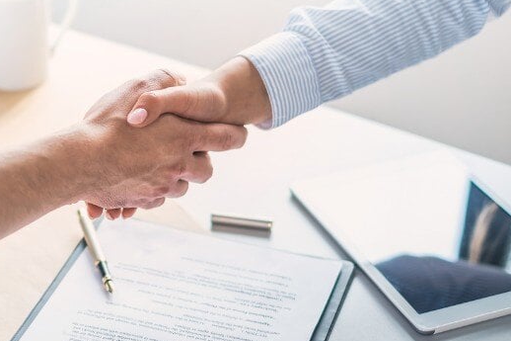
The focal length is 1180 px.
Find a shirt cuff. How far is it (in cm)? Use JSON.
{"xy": [285, 76], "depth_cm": 116.6}
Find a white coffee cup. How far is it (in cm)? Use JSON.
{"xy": [20, 27], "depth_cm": 127.0}
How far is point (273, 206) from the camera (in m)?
1.115
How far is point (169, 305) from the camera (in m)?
0.990
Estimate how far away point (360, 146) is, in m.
1.201
